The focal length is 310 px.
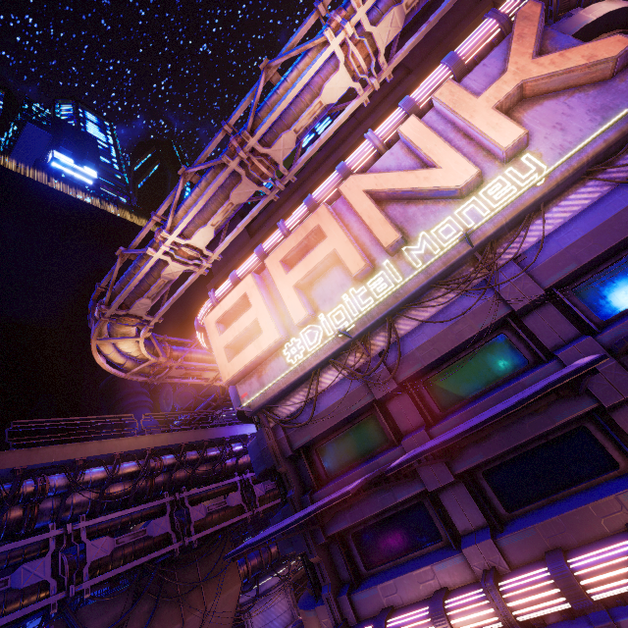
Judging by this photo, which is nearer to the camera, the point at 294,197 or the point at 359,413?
the point at 359,413

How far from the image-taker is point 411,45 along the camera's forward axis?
35.7 feet

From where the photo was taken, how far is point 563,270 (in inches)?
341

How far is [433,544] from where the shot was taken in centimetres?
955

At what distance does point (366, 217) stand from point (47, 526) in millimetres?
17540

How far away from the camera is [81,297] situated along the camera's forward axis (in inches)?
2618

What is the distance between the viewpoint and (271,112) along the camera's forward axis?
10766 millimetres

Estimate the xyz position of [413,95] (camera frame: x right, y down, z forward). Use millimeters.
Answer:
(3648, -7996, 11500)

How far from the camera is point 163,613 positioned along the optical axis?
16.5 m

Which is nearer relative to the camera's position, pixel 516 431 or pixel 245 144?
pixel 516 431

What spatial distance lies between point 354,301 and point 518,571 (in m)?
8.26

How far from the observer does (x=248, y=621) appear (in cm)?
3144

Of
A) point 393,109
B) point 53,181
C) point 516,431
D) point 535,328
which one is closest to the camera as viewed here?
point 516,431

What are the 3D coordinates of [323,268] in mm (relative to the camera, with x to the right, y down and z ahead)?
(341, -1671, 11500)

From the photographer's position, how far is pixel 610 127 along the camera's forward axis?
309 inches

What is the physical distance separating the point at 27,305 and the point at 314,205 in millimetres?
75950

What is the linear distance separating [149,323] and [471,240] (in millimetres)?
15254

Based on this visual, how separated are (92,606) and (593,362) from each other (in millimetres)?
21937

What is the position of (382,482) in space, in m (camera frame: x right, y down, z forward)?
(1.73, 4.27, 7.98)

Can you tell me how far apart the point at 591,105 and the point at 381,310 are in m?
7.59

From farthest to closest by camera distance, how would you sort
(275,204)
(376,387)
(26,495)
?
(275,204) > (26,495) > (376,387)

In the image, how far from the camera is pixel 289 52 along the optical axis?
34.6 feet

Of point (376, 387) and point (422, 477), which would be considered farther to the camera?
point (376, 387)
